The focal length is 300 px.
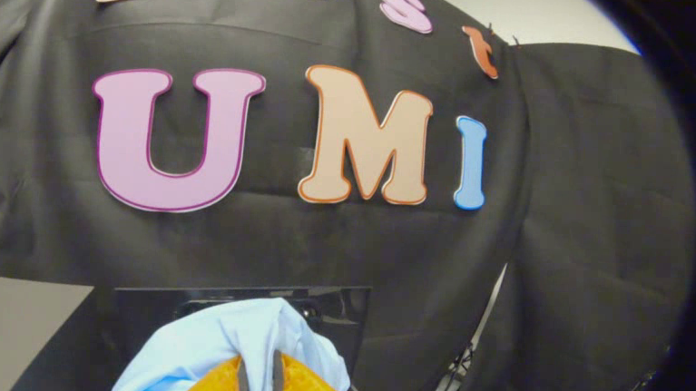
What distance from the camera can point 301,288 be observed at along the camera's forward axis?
36.4cm

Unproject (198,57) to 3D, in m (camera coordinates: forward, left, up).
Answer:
(0.441, 0.246, 0.304)

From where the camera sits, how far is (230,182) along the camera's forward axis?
1.609 ft

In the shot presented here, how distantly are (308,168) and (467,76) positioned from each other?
1.962 feet

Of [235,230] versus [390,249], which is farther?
[390,249]

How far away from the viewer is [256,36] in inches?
19.04

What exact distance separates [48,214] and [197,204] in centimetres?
30.8

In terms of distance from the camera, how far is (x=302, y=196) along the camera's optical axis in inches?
21.68

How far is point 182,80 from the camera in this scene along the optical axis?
435 mm

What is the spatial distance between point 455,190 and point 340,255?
1.202ft

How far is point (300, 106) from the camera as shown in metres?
0.534

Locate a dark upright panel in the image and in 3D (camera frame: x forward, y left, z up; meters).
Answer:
(337, 308), at (0.392, 0.010, -0.182)

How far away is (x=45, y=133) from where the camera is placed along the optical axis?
323 mm

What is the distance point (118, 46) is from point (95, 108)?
0.152 meters

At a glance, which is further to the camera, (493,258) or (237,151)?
(493,258)

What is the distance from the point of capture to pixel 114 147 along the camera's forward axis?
0.395m

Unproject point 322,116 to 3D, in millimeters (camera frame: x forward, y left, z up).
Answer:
(547, 41, 172)

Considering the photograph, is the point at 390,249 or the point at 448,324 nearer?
the point at 390,249
